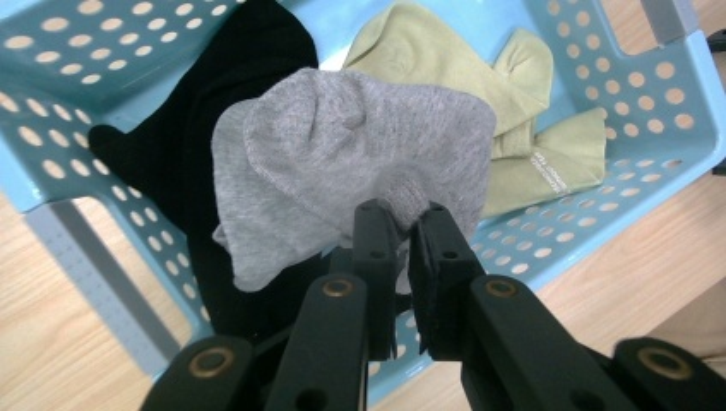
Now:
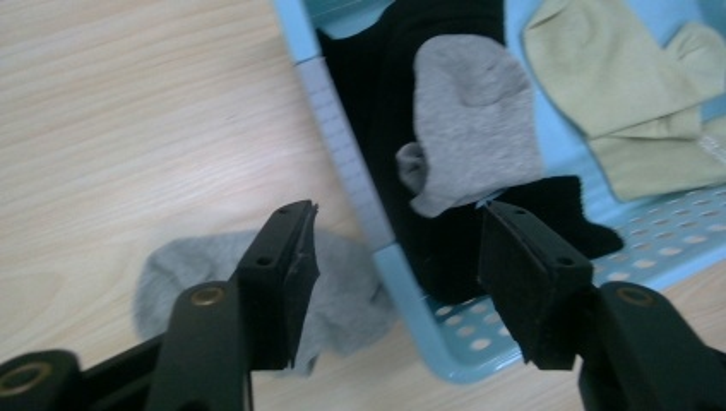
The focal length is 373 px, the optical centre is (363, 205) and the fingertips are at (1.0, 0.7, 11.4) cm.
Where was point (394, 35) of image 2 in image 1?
[191, 110]
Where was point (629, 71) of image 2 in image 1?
[457, 95]
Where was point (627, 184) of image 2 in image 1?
[472, 206]
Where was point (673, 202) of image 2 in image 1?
[513, 221]
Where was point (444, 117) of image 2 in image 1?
[247, 194]
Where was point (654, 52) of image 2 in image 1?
[482, 70]
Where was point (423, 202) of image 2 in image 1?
[240, 283]
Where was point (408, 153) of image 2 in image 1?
[220, 234]
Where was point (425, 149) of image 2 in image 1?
[226, 237]
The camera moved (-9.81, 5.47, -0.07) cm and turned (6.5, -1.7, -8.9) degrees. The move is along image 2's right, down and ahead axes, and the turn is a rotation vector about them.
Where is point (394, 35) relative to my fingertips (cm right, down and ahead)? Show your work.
Same point in image 1: (191, 110)
Lens distortion: small
With the camera's turn undone = (191, 110) rotated by (-6.5, 1.7, 8.9) degrees = (221, 131)
Disparity in x = 221 − 394 = -173 px
Pixels from centre = 221 − 363 = -142 px
Depth = (focal length × move right − pixels from centre × move ahead) ÷ disparity = (373 × (-9.81) − (-142) × (-0.07)) ÷ (-173) = (-3659.13 − 9.94) ÷ (-173) = -3669.07 ÷ (-173) = 21.2 cm
Right of the camera = (x − centre x) × depth ÷ focal length = (394 − 363) × 21.2 ÷ 373 = 1.8 cm
Down from the camera = (y − centre y) × depth ÷ focal length = (35 − 205) × 21.2 ÷ 373 = -9.7 cm
From the fingertips = (right, down, depth) − fingertips = (1.8, -9.7, 21.2) − (1.0, 0.7, 11.4) = (0.8, -10.4, 9.8) cm
Between the fingers? no
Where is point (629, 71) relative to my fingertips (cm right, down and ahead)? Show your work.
Same point in image 1: (457, 95)
Lens distortion: small
With the camera's turn undone = (457, 95) rotated by (-6.5, 1.7, 8.9) degrees = (479, 155)
Disparity in x = 479 − 629 = -150 px
Pixels from centre = 479 − 363 = 116 px
Depth = (focal length × move right − pixels from centre × move ahead) ÷ disparity = (373 × (-9.81) − 116 × (-0.07)) ÷ (-150) = (-3659.13 − (-8.12)) ÷ (-150) = -3651.01 ÷ (-150) = 24.3 cm
Right of the camera ≈ 17.5 cm
Down from the camera ≈ -8.9 cm
From the fingertips = (right, down, depth) − fingertips = (17.5, -8.9, 24.3) − (1.0, 0.7, 11.4) = (16.5, -9.6, 12.9) cm
Between the fingers? no
